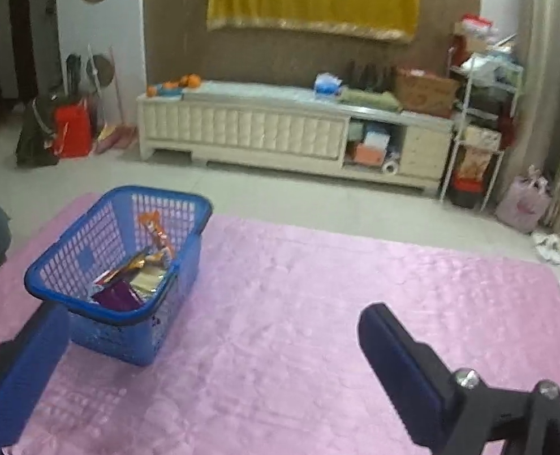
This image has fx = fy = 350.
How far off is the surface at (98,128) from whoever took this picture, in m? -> 1.980 metres
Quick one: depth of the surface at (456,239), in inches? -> 59.2 inches
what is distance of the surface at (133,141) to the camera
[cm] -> 207.2 centimetres
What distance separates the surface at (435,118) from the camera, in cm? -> 161.5 centimetres
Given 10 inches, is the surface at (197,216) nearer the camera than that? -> No
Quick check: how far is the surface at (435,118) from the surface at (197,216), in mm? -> 1548 millimetres
